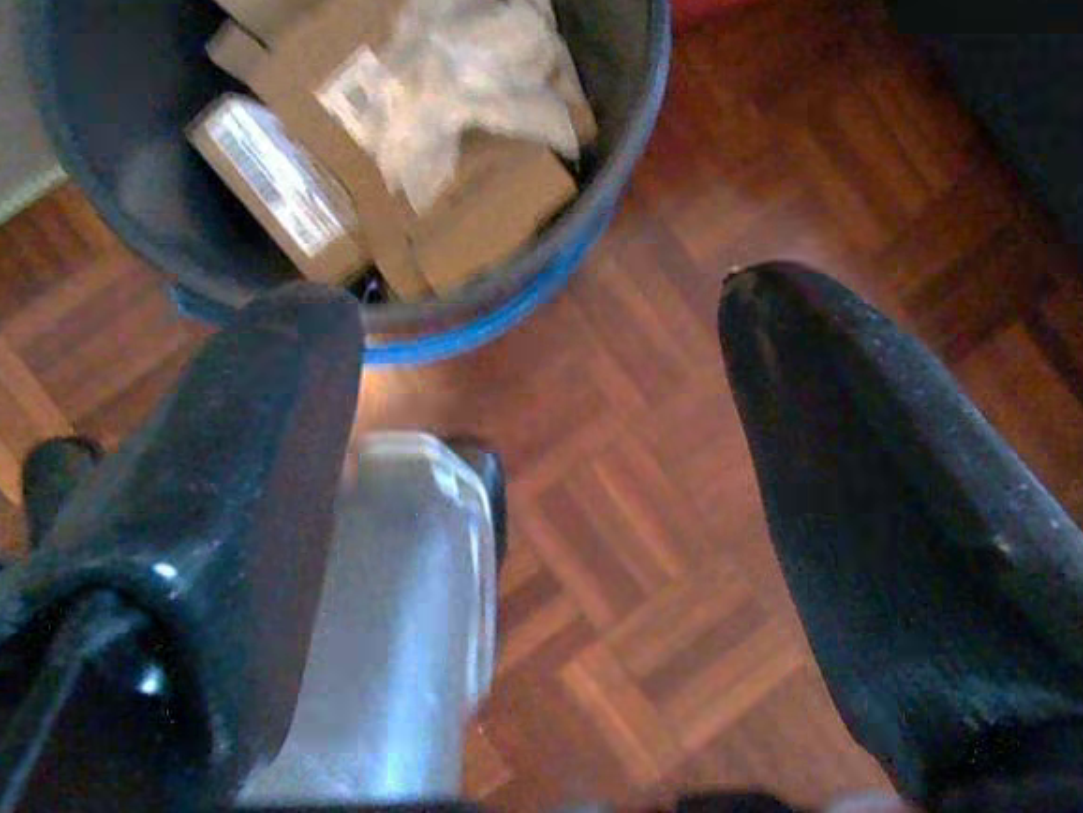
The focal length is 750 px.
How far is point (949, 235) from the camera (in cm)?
62.6
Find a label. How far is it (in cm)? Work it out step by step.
Position in the image: (261, 152)
Opposite edges: (225, 107), (333, 242)
Apparent size = √((333 - 225)² + (242 - 107)²) = 173 px
Real size ≈ 10.0 cm
Depth = focal length · real size / apparent size = 750 · 10.0 / 173 = 43.4 cm
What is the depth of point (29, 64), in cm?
34.4
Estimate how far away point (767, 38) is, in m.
0.63
